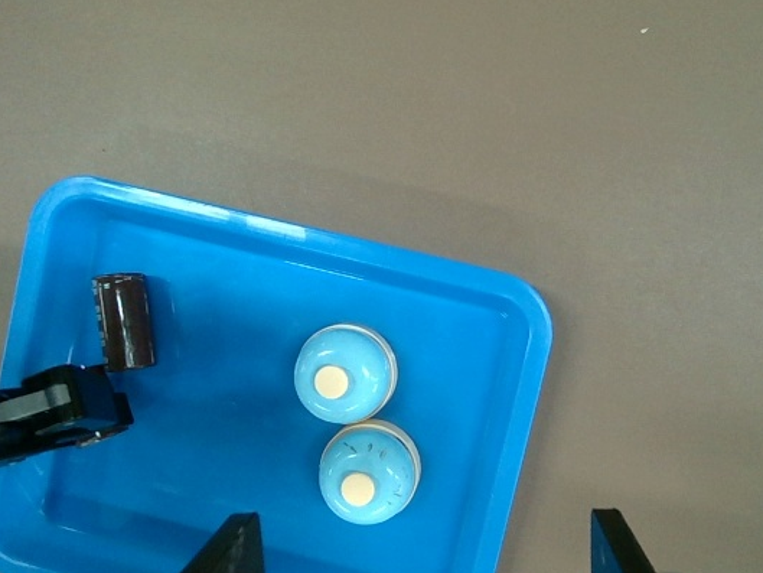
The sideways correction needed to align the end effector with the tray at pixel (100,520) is 23.8 centimeters left.
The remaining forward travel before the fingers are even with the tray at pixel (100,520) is 20.9 centimeters.
